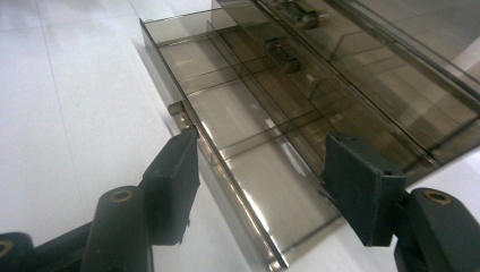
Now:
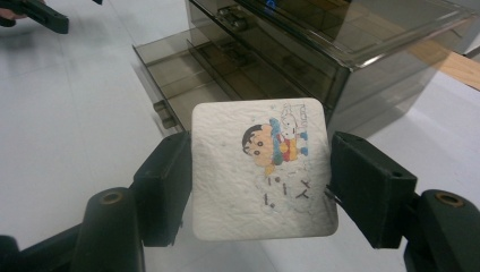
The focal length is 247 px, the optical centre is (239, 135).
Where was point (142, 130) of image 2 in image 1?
[150, 137]
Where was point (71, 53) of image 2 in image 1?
[50, 15]
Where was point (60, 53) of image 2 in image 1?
[34, 13]
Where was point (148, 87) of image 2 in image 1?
[156, 77]
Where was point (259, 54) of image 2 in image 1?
[326, 64]
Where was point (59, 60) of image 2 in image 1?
[32, 22]
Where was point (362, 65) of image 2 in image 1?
out of view
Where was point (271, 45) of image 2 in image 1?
[353, 57]
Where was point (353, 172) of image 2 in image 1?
on the gripper
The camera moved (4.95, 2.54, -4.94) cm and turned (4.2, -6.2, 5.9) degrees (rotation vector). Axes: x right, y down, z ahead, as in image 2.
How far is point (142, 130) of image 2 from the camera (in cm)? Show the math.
Same point in image 1: (150, 137)
Lens distortion: small
Corrected for the turn = (150, 137) rotated by (-4.2, 6.2, -5.9) degrees = (180, 162)
Parallax in x = 180 - 142 = 38 px
Pixels from centre = 180 - 239 = -59 px
Depth = (focal length · move right - pixels from centre · move ahead) / parallax = (247 · 4.95 - (-59) · (-4.94)) / 38 = (1222.65 - 291.46) / 38 = 931.19 / 38 = 24.5 cm
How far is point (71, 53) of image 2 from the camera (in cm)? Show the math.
Same point in image 1: (50, 15)
Lens distortion: small
Corrected for the turn = (50, 15) rotated by (-4.2, 6.2, -5.9) degrees = (85, 61)
Parallax in x = 85 - 71 = 14 px
Pixels from centre = 85 - 239 = -154 px
Depth = (focal length · move right - pixels from centre · move ahead) / parallax = (247 · 4.95 - (-154) · (-4.94)) / 14 = (1222.65 - 760.76) / 14 = 461.89 / 14 = 33.0 cm
